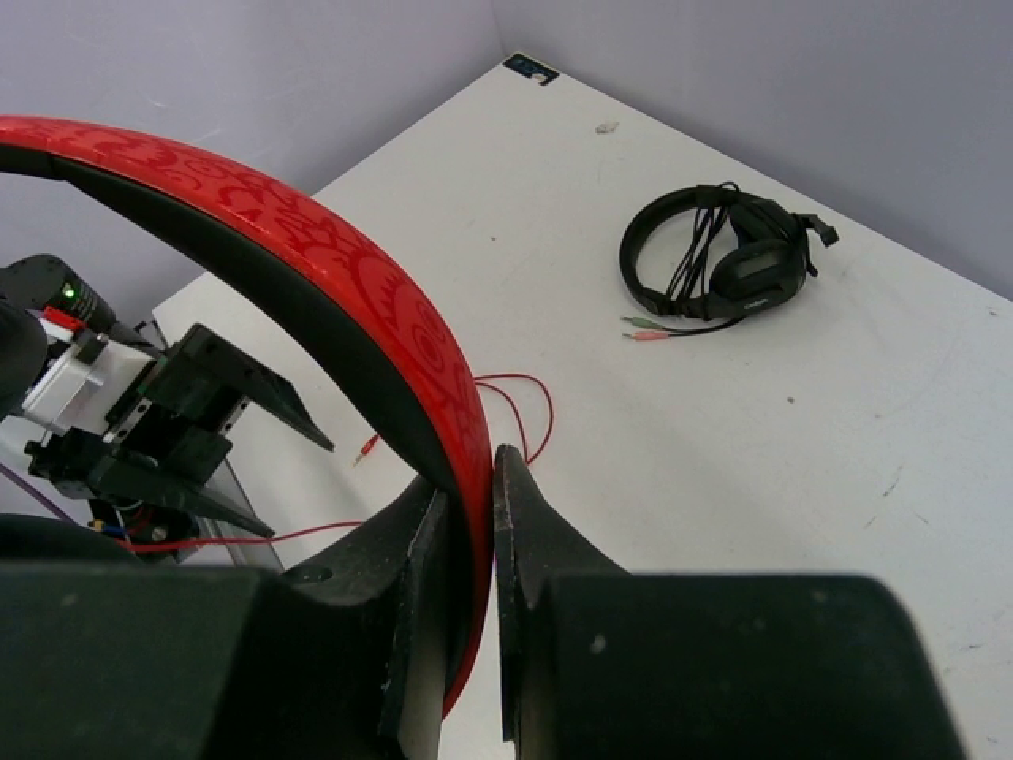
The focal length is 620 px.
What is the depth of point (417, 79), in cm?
96.2
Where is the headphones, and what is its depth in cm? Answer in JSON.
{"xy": [765, 269], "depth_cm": 58.7}
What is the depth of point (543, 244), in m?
0.767
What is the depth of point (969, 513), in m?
0.498
